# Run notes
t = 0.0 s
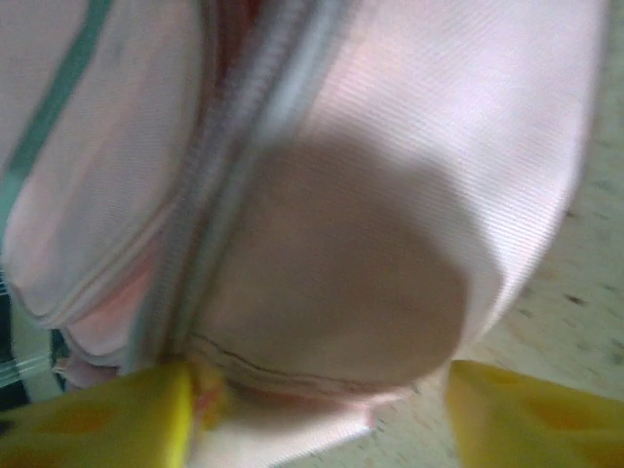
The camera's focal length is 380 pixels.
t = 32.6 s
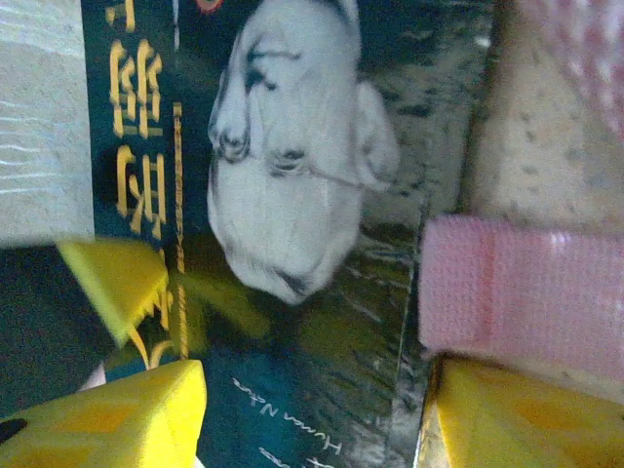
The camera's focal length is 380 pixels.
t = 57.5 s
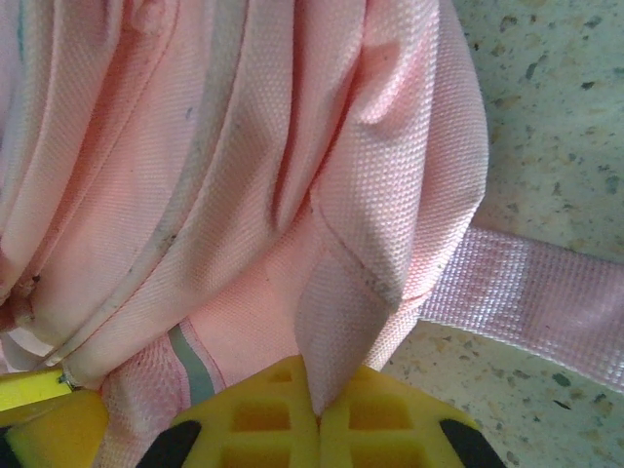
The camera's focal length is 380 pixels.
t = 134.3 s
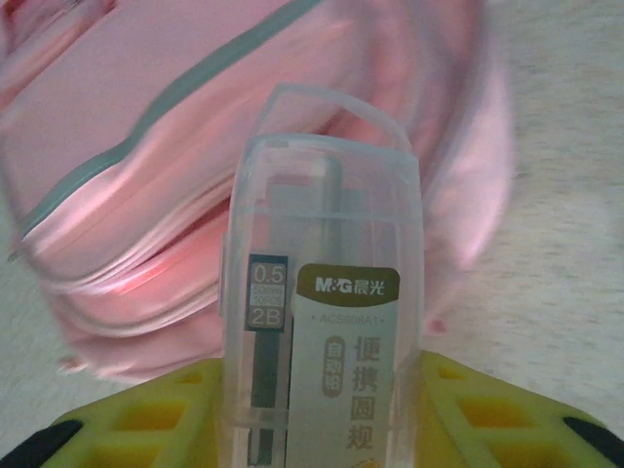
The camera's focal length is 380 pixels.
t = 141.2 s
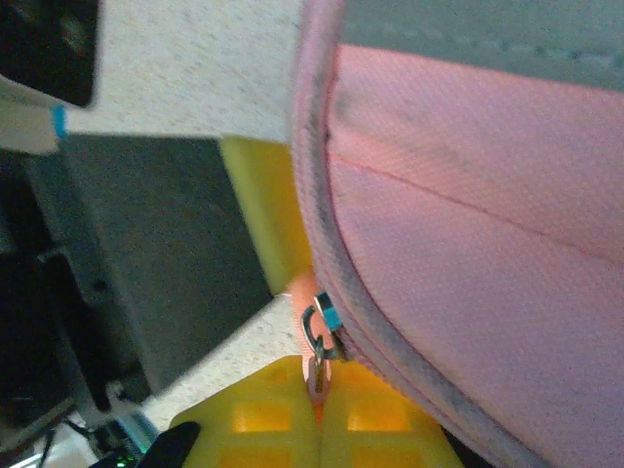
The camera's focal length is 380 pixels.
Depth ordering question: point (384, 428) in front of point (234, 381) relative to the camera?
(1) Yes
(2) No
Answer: 1
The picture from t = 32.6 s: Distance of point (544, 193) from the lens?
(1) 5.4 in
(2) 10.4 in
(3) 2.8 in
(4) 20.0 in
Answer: 3
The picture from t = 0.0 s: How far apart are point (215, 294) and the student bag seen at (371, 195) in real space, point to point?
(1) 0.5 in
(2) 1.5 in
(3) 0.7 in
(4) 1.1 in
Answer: 2
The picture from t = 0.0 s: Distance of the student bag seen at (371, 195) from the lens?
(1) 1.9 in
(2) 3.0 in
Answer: 2
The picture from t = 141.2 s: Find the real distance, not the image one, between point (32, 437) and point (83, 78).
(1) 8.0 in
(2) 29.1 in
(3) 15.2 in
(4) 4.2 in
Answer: 4
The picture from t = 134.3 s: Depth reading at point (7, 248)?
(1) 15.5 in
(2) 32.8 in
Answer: 1
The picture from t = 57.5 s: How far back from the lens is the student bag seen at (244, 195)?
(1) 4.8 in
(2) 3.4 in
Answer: 2
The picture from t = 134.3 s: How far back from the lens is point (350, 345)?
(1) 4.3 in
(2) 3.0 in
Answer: 2
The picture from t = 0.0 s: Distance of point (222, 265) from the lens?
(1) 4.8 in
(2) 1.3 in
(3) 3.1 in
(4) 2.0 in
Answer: 3
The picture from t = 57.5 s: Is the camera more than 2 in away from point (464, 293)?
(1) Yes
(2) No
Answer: 1
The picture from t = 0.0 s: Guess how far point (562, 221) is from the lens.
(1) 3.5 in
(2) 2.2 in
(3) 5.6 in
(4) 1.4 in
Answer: 1
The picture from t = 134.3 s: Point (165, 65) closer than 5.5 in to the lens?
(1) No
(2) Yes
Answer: 1
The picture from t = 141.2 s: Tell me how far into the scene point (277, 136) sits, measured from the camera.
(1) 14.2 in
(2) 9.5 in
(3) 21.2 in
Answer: 2
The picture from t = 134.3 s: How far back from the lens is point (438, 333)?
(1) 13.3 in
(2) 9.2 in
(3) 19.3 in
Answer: 2
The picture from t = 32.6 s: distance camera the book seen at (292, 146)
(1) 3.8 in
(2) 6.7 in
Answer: 1
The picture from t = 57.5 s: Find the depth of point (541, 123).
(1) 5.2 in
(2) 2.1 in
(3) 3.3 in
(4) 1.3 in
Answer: 3
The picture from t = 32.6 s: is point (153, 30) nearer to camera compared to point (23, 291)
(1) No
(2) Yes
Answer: 1
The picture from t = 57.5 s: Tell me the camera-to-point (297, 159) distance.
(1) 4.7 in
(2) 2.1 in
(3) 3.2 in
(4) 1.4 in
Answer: 3
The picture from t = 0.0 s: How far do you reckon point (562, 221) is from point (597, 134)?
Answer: 0.8 in
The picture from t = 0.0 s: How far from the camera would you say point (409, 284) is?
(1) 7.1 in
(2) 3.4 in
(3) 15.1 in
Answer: 2
